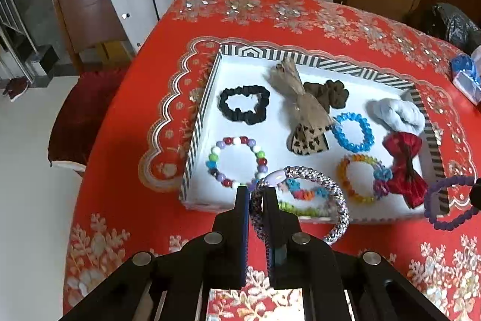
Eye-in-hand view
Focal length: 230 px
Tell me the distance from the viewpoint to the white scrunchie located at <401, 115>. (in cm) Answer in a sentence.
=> The white scrunchie located at <401, 115> is at a depth of 28.3 centimeters.
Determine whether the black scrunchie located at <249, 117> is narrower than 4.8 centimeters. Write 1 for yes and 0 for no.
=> 0
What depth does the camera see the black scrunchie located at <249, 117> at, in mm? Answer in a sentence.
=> Measured from the camera, the black scrunchie located at <249, 117> is 281 millimeters away.
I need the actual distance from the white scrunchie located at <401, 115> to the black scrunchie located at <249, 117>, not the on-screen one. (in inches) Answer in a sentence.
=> A straight line from the white scrunchie located at <401, 115> to the black scrunchie located at <249, 117> would be 8.6 inches long.
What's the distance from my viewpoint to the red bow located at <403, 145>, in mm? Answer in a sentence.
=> The depth of the red bow located at <403, 145> is 273 millimeters.
